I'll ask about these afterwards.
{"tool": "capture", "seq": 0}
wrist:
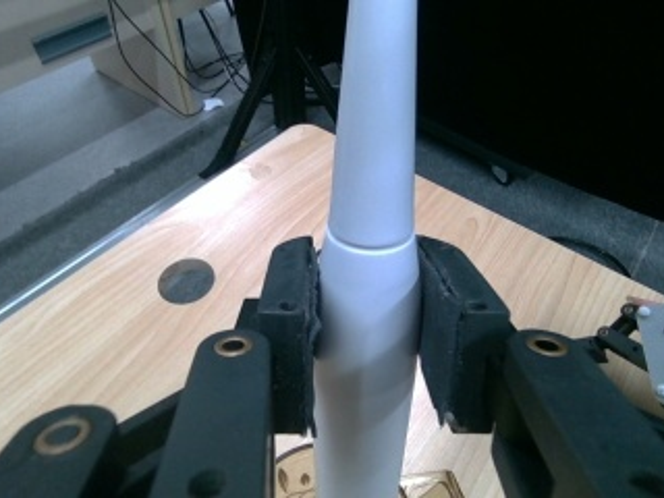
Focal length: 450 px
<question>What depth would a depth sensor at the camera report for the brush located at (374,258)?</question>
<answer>Roughly 0.084 m.</answer>
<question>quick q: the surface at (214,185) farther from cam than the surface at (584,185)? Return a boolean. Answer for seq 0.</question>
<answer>False</answer>
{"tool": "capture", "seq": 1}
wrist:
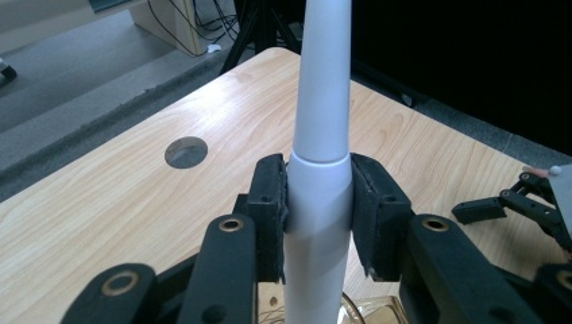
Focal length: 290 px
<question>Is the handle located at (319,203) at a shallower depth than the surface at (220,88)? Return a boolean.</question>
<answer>True</answer>
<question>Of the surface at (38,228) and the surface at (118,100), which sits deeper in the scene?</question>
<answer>The surface at (118,100).</answer>
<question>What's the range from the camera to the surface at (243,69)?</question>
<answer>Roughly 0.449 m.</answer>
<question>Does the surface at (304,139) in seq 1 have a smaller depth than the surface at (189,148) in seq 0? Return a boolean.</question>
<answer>True</answer>
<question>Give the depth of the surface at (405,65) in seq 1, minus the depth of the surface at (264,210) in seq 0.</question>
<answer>0.770 m.</answer>
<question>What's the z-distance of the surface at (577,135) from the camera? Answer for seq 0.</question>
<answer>Roughly 1.163 m.</answer>
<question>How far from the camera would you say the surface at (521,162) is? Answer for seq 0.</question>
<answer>Roughly 1.313 m.</answer>
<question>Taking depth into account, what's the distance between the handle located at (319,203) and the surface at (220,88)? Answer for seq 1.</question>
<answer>Roughly 0.364 m.</answer>
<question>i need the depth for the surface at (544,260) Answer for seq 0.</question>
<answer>Roughly 0.412 m.</answer>
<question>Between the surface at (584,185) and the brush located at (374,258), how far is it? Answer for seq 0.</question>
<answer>Roughly 1.355 m.</answer>
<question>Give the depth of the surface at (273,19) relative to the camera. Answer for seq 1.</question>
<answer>Roughly 1.307 m.</answer>
